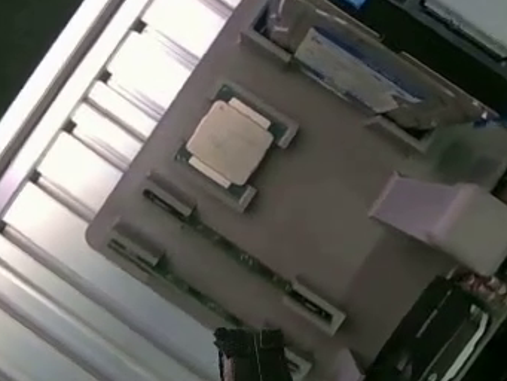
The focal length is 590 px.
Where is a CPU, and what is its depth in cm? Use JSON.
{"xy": [231, 140], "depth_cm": 35.8}
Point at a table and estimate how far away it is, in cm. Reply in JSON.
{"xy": [48, 258], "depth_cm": 38.3}
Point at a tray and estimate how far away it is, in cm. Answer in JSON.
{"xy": [342, 201], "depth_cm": 36.8}
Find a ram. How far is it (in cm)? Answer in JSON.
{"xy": [241, 256], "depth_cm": 36.2}
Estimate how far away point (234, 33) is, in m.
0.375
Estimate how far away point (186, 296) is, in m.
0.368
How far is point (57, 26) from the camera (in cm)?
125.0
